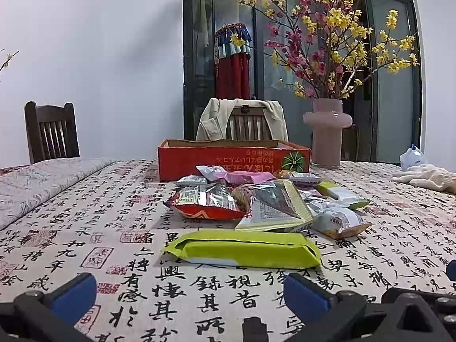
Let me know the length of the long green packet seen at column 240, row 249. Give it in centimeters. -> 14.4 centimetres
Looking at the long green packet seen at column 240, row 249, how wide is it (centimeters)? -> 3.5 centimetres
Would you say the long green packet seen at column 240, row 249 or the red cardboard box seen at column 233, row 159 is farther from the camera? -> the red cardboard box
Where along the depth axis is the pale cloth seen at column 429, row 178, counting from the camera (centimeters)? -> 54.5 centimetres
